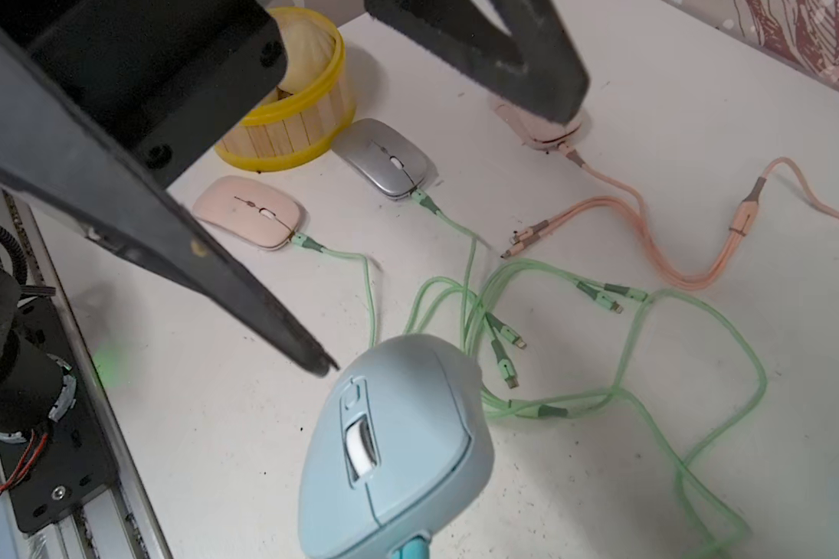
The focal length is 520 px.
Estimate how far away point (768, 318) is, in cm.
39.6
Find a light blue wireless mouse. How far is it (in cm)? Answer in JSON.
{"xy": [398, 465], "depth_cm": 12.3}
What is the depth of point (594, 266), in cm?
43.4
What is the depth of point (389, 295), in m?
0.441
